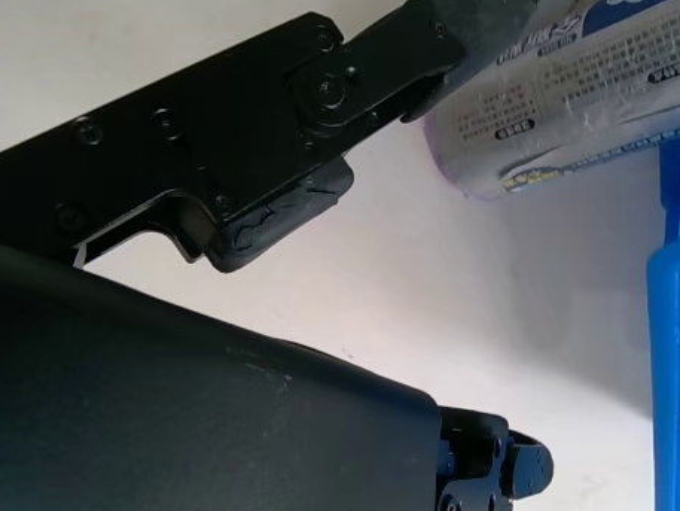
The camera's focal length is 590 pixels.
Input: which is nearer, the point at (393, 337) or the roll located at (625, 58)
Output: the roll located at (625, 58)
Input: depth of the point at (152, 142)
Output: 3.1 inches
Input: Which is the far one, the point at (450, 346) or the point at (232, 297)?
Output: the point at (232, 297)
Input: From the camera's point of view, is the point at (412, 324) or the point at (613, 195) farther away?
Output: the point at (412, 324)
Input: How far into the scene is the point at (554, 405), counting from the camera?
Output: 12.8 inches
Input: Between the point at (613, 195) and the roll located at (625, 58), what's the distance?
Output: 3.2 inches
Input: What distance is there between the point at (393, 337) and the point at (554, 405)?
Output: 4.0 inches
